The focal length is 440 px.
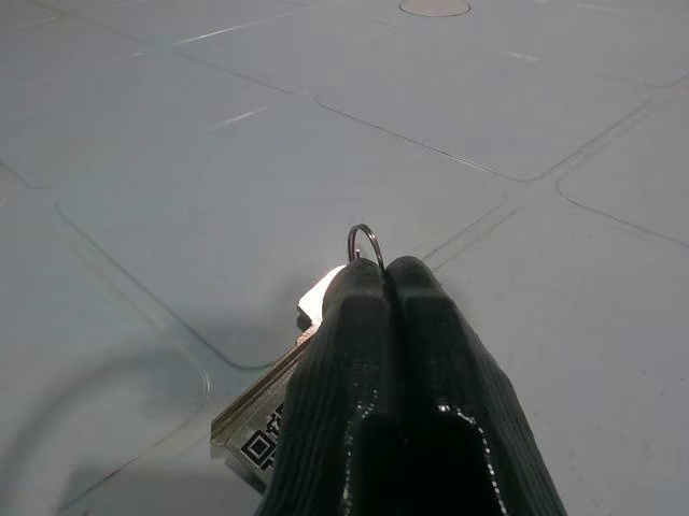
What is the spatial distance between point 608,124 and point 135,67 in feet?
0.758

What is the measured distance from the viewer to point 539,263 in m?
0.124

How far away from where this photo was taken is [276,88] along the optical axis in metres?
0.209

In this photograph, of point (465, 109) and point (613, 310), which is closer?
point (613, 310)

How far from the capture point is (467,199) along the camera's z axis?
0.145 m

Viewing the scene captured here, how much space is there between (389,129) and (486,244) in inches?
2.88

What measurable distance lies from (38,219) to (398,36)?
21.8 centimetres

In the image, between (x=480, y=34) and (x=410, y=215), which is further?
(x=480, y=34)

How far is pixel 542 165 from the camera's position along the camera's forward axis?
160 mm

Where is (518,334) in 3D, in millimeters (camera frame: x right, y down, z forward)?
(42, 20, 107)

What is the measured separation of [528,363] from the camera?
102 millimetres

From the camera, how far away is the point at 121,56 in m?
0.244

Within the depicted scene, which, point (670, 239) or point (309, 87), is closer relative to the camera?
point (670, 239)

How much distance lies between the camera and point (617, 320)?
4.33 inches

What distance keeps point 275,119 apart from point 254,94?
0.096 feet

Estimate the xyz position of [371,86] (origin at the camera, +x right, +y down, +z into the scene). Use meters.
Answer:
(0.013, -0.080, 0.211)

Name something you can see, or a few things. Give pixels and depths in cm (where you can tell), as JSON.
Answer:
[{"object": "ring", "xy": [366, 243]}, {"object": "key blade", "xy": [264, 413], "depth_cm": 9.4}]

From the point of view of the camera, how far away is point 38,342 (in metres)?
0.109
